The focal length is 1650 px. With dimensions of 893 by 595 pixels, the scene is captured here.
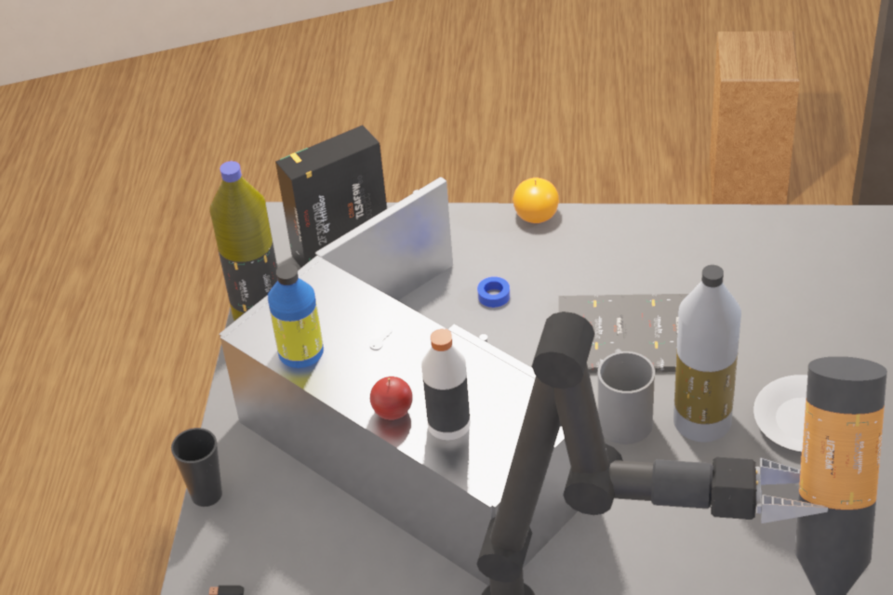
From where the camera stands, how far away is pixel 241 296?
265.5cm

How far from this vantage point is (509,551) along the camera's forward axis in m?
2.14

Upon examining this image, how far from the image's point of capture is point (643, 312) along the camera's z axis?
2666 millimetres

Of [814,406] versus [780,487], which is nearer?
[814,406]

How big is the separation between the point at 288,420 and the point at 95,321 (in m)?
1.62

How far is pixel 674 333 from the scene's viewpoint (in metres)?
2.63

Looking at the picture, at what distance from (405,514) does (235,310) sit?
20.52 inches

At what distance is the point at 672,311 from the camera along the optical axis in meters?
2.66

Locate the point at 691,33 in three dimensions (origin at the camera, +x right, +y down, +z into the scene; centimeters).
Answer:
(68.4, -73.6, 461.6)

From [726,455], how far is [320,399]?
0.61 m

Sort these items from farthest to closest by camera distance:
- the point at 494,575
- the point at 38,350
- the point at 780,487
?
the point at 38,350 > the point at 780,487 > the point at 494,575

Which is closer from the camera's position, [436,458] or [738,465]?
[738,465]

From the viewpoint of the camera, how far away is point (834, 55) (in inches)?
177.42

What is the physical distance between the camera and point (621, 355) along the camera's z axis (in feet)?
8.10

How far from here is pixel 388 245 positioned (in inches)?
104.01

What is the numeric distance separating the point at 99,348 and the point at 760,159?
163.7 centimetres

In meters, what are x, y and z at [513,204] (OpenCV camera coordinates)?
(0.116, -0.159, 2.836)
